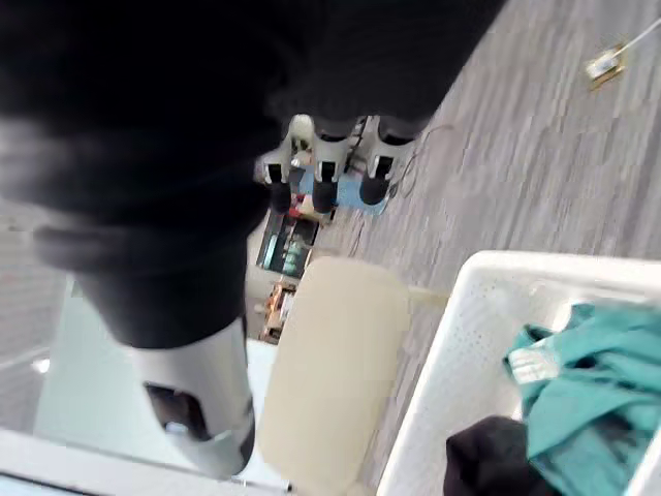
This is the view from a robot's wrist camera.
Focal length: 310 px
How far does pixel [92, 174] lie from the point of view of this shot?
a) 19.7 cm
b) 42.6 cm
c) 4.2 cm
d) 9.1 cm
c
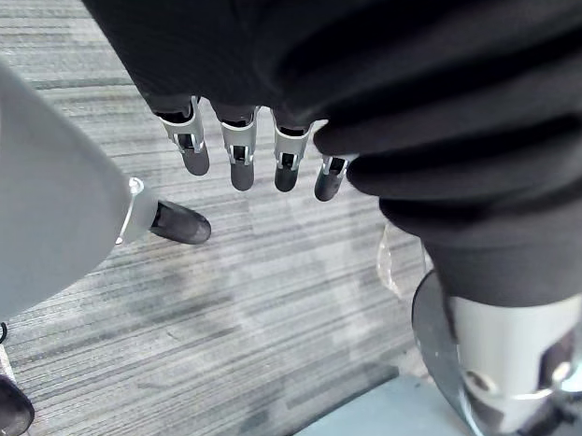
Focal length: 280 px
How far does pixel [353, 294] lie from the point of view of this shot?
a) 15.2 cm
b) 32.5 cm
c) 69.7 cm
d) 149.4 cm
c
